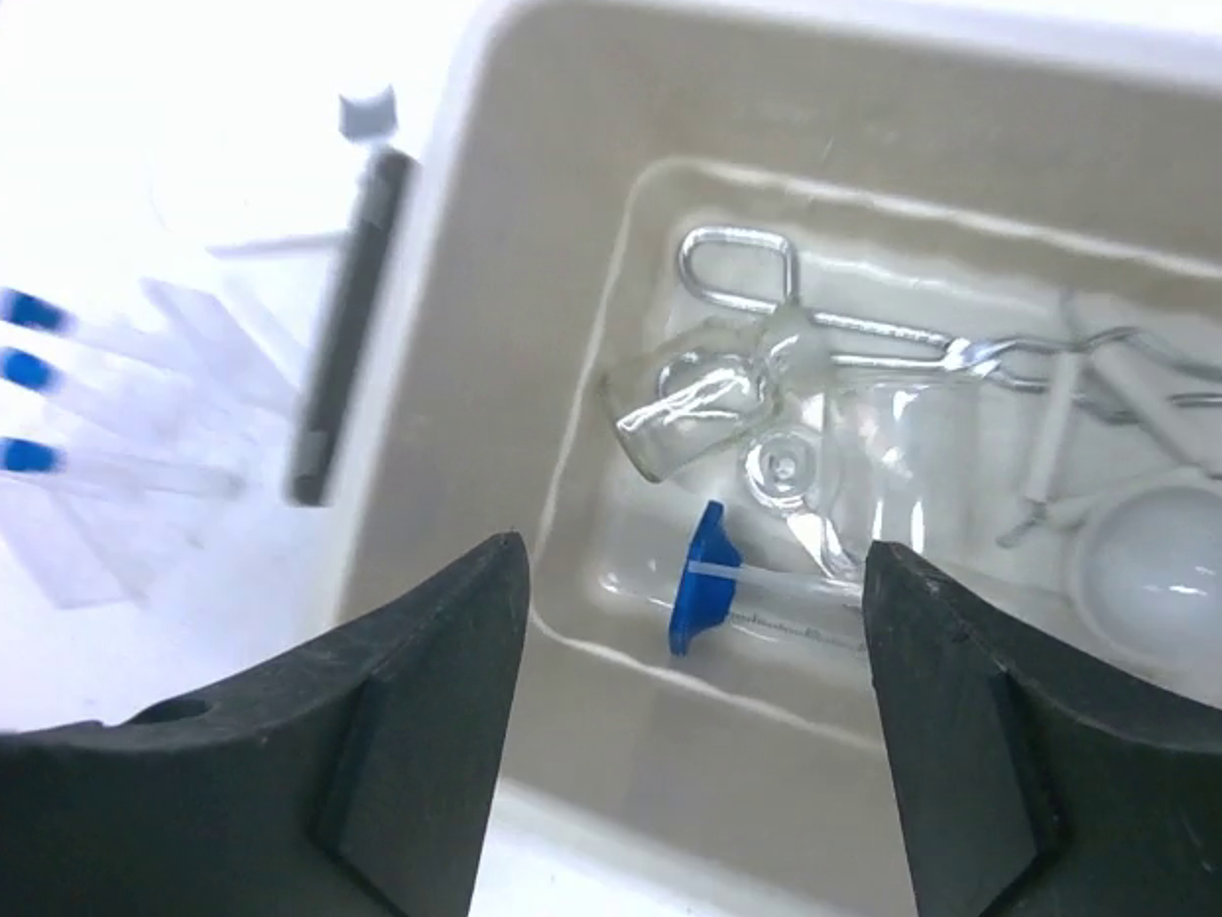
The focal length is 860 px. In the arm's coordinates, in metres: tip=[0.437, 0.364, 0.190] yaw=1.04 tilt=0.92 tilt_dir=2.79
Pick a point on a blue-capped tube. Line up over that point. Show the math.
Blue-capped tube: at (750, 601)
Where the gripper would land: (810, 503)
Offset right in the picture ≈ -0.023 m
Offset up in the picture ≈ -0.039 m
Picture right, in the arm's axes = (cos(yaw), sin(yaw)) = (cos(1.04), sin(1.04)) = (0.506, 0.862)
Picture up, in the arm's axes = (-sin(yaw), cos(yaw)) = (-0.862, 0.506)
Move = offset right × picture right + offset up × picture up = -0.023 × (0.506, 0.862) + (-0.039) × (-0.862, 0.506) = (0.022, -0.040) m
Target = tip + move = (0.437, 0.364) + (0.022, -0.040) = (0.459, 0.324) m
Length of the move = √(0.022² + (-0.040)²) = 0.046 m
Lined up before moving (within 0.02 m)? 0.046 ≥ 0.02, so no
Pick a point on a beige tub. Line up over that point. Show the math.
Beige tub: at (984, 152)
Where the gripper would land: (810, 503)
Offset right in the picture ≈ 0.059 m
Offset up in the picture ≈ 0.102 m
Picture right, in the arm's axes = (cos(yaw), sin(yaw)) = (cos(1.04), sin(1.04)) = (0.506, 0.862)
Picture up, in the arm's axes = (-sin(yaw), cos(yaw)) = (-0.862, 0.506)
Move = offset right × picture right + offset up × picture up = 0.059 × (0.506, 0.862) + 0.102 × (-0.862, 0.506) = (-0.058, 0.102) m
Target = tip + move = (0.437, 0.364) + (-0.058, 0.102) = (0.379, 0.466) m
Length of the move = √((-0.058)² + 0.102²) = 0.117 m
Lined up before moving (within 0.02 m)? 0.117 ≥ 0.02, so no
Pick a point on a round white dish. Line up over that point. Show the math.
Round white dish: at (1171, 567)
Where the gripper would land: (810, 503)
Offset right in the picture ≈ 0.131 m
Offset up in the picture ≈ -0.022 m
Picture right, in the arm's axes = (cos(yaw), sin(yaw)) = (cos(1.04), sin(1.04)) = (0.506, 0.862)
Picture up, in the arm's axes = (-sin(yaw), cos(yaw)) = (-0.862, 0.506)
Move = offset right × picture right + offset up × picture up = 0.131 × (0.506, 0.862) + (-0.022) × (-0.862, 0.506) = (0.085, 0.102) m
Target = tip + move = (0.437, 0.364) + (0.085, 0.102) = (0.522, 0.466) m
Length of the move = √(0.085² + 0.102²) = 0.133 m
Lined up before moving (within 0.02 m)? 0.133 ≥ 0.02, so no
